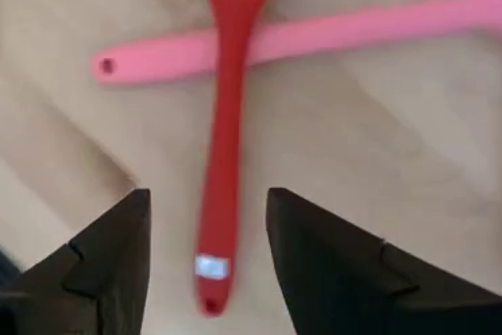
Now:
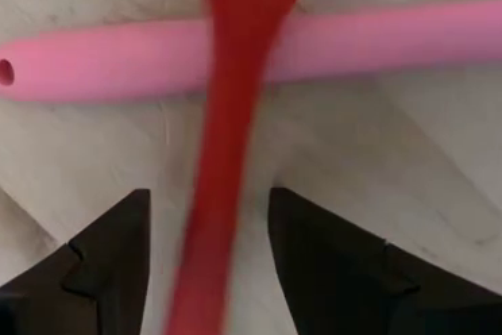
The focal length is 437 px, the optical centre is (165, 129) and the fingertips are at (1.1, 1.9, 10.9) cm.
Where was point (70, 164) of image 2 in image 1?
[148, 123]
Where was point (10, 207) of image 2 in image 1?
[103, 162]
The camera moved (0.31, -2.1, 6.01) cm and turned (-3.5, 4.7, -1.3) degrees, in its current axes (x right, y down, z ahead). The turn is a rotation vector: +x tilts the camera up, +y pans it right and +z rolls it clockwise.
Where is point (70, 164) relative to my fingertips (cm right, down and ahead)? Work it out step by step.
Same point in image 1: (148, 123)
Lens distortion: small
Corrected for the turn = (148, 123) rotated by (3.5, -4.7, 1.3) degrees = (112, 95)
Parallax in y = 95 - 164 = -69 px
Pixels from centre = 95 - 129 = -34 px
Depth = (focal length × move down - pixels from centre × move ahead) / parallax = (437 × (-2.1) - (-34) × 6.01) / (-69) = (-917.7 - (-204.34)) / (-69) = -713.36 / (-69) = 10.3 cm
Right of the camera = (x - centre x) × depth / focal length = (70 - 165) × 10.3 / 437 = -2.2 cm
Down from the camera = (y - centre y) × depth / focal length = (164 - 129) × 10.3 / 437 = 0.8 cm
Offset = (right, down, depth) - fingertips = (-2.2, 0.8, 10.3) - (1.1, 1.9, 10.9) = (-3.3, -1.1, -0.6) cm
Would closing now pinch that exact spot? maybe
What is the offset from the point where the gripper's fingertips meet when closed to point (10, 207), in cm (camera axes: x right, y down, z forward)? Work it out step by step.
Same point in image 1: (103, 162)
Lens distortion: small
Corrected for the turn = (103, 162) rotated by (3.5, -4.7, 1.3) degrees = (66, 134)
Parallax in y = 134 - 207 = -73 px
Pixels from centre = 134 - 129 = 5 px
Depth = (focal length × move down - pixels from centre × move ahead) / parallax = (437 × (-2.1) - 5 × 6.01) / (-73) = (-917.7 - 30.05) / (-73) = -947.75 / (-73) = 13.0 cm
Right of the camera = (x - centre x) × depth / focal length = (10 - 165) × 13.0 / 437 = -4.6 cm
Down from the camera = (y - centre y) × depth / focal length = (207 - 129) × 13.0 / 437 = 2.3 cm
Offset = (right, down, depth) - fingertips = (-4.6, 2.3, 13.0) - (1.1, 1.9, 10.9) = (-5.7, 0.4, 2.1) cm
Would closing now pinch that exact spot? no
